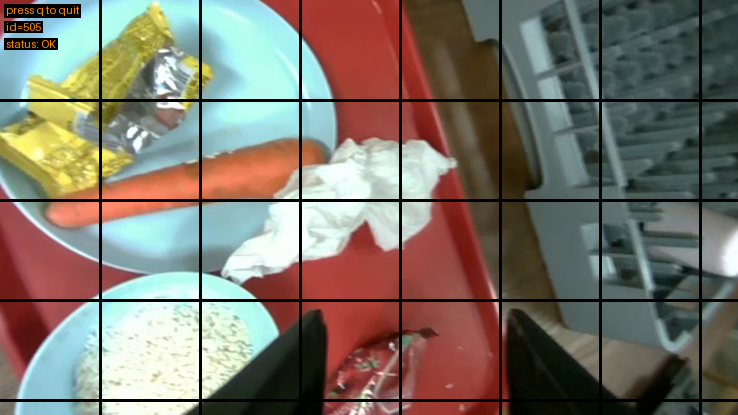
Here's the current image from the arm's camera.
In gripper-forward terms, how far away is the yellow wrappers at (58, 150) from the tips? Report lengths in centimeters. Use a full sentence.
The remaining forward travel before the fingers are even with the yellow wrappers at (58, 150) is 13.8 cm.
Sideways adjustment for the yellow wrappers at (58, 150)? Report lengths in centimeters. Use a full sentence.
In the left-right direction, the yellow wrappers at (58, 150) is displaced from the claw by 19.3 cm to the left.
